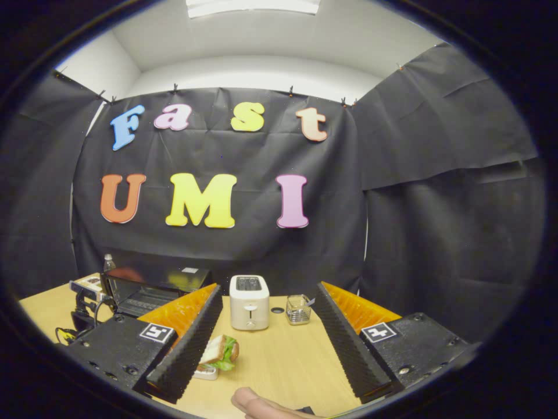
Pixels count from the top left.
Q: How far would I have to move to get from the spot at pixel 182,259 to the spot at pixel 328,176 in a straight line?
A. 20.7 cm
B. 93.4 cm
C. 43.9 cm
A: B
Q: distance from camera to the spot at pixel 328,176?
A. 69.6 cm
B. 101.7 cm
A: B
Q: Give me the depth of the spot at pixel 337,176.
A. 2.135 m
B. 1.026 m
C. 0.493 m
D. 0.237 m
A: B
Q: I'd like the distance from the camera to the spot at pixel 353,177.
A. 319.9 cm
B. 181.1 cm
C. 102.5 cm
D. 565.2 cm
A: C
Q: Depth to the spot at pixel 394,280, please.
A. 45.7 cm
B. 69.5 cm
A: B
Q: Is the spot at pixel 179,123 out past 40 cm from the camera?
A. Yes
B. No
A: A
